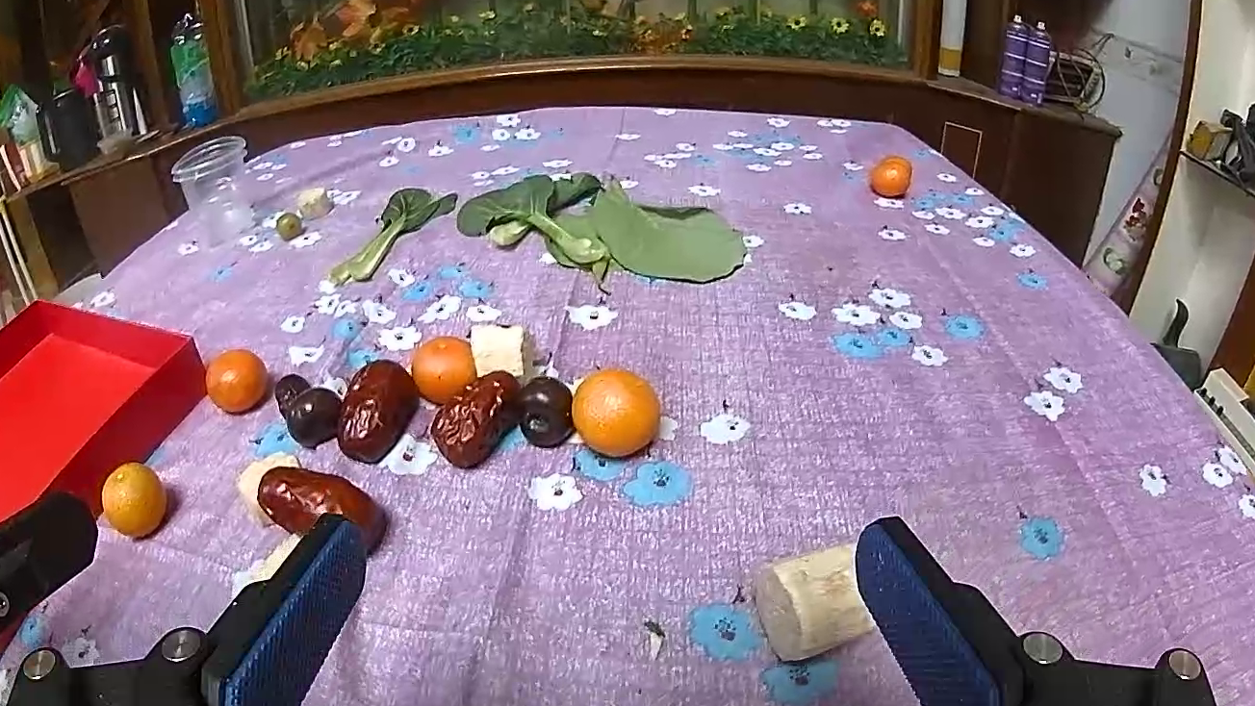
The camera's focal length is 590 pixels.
line length the red tray seen at 115,389 to the small orange seen at 440,363 (centimetres) = 23
the dark date seen at 473,423 tip-to-tip length (centimetres) = 4
farther from viewpoint the red tray seen at 115,389 vs the dark date seen at 473,423 = red tray
